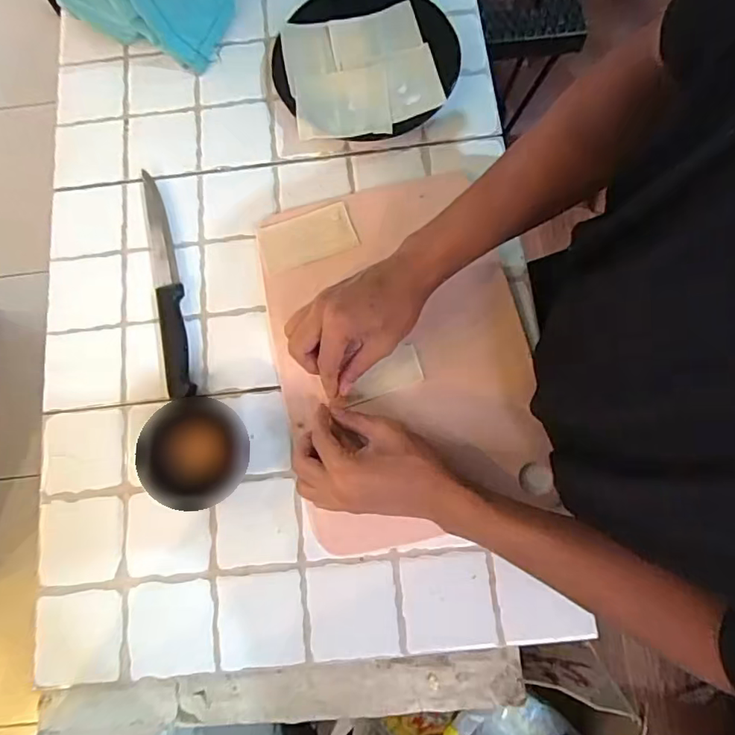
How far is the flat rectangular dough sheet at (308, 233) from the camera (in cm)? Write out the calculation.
Edge pixels: (260, 253), (352, 223)
Real size across the line of sight ~ 10.1 cm
Apparent size = sqrt((352 - 260)**2 + (253 - 223)**2) = 97 px
Focal length ~ 520 px
Distance = focal length * real size / apparent size = 520 * 10.1 / 97 = 54.1 cm
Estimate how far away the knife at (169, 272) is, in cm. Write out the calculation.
Edge pixels: (153, 178), (183, 398)
Real size across the line of sight ~ 22.8 cm
Apparent size = sqrt((183 - 153)**2 + (398 - 178)**2) = 222 px
Distance = focal length * real size / apparent size = 520 * 22.8 / 222 = 53.4 cm
